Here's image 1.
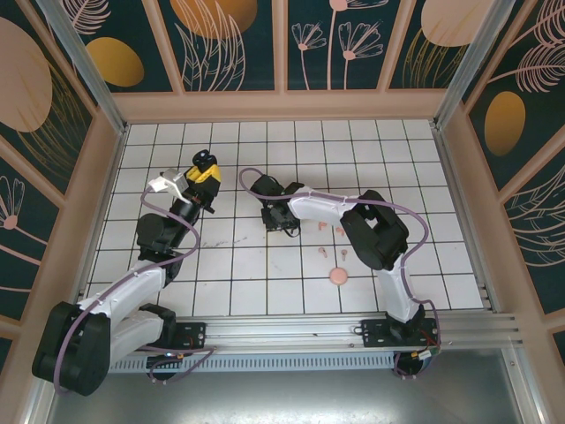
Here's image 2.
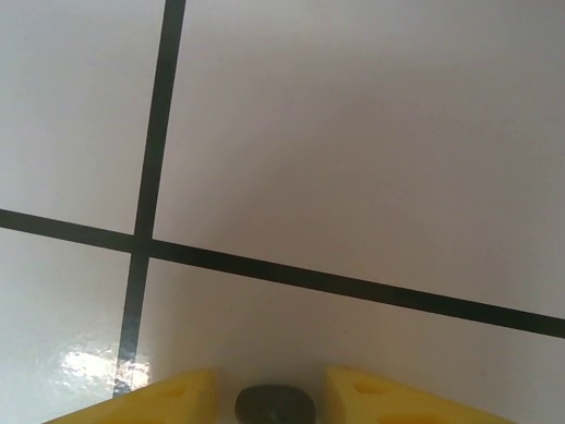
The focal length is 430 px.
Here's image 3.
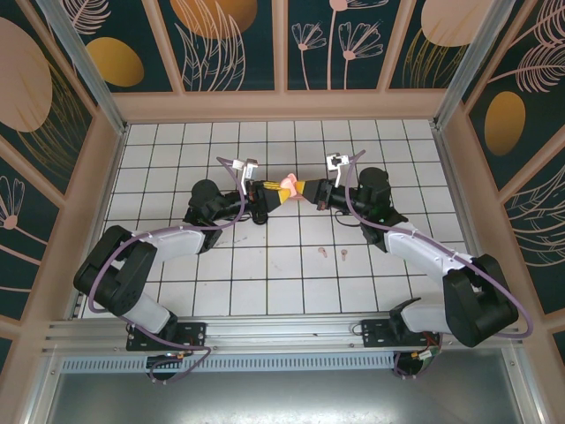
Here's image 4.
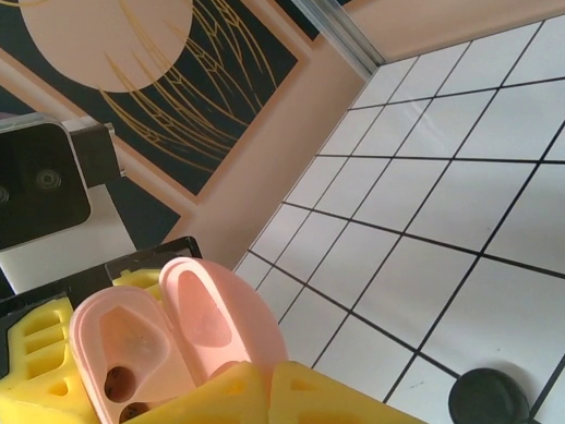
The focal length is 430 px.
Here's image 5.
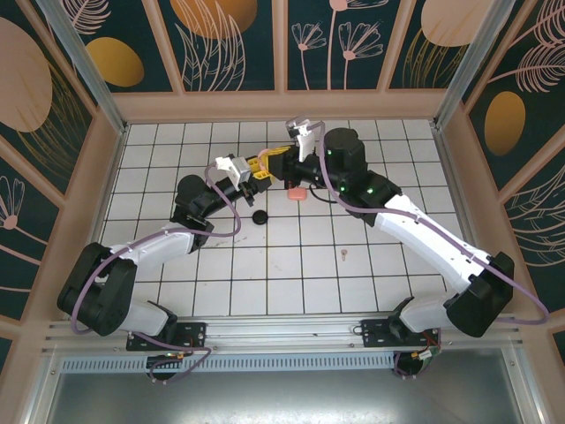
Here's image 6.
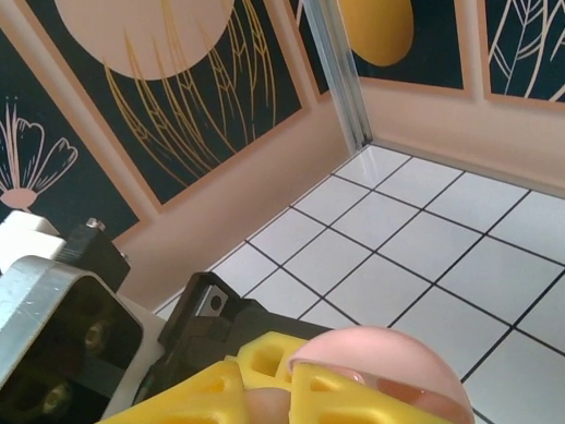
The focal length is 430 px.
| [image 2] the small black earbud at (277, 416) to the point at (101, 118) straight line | 70mm. |
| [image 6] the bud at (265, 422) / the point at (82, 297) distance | 55mm. |
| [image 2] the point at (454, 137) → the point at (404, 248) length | 23mm. |
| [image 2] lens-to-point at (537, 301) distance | 89mm. |
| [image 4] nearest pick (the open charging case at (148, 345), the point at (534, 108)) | The open charging case at (148, 345). |
